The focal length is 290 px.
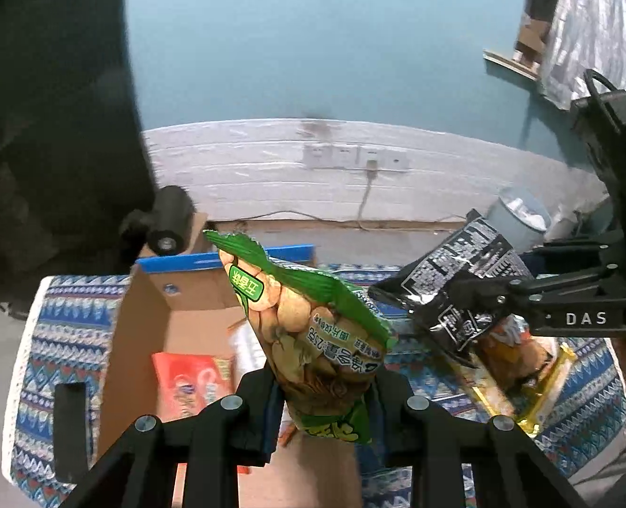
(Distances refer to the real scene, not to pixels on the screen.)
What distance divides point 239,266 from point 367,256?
93.9 centimetres

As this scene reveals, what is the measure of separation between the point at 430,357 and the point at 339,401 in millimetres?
331

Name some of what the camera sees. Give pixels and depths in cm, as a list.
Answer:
- green snack bag (310, 328): 7.9 cm
- black bag (461, 270): 17.4 cm
- open cardboard box (135, 332): 28.6 cm
- red-orange packet (192, 384): 28.8 cm

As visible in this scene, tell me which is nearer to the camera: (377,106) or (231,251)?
(231,251)

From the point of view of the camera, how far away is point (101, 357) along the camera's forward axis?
329mm

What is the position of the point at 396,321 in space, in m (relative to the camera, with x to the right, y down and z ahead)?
(0.120, 0.095, 0.395)

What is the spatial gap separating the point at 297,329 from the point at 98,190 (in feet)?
2.397

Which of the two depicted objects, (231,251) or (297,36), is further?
(297,36)

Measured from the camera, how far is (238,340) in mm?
326

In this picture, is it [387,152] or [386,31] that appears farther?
[387,152]

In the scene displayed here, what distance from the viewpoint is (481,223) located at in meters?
0.189

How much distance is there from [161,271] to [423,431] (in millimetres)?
354

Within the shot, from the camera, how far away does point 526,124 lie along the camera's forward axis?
2.493 ft

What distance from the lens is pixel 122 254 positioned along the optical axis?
2.304ft

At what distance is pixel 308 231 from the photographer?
3.482 feet

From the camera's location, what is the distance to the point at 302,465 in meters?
0.259

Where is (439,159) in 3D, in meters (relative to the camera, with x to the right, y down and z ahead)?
(0.429, -0.328, 0.893)

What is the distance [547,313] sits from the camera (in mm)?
100
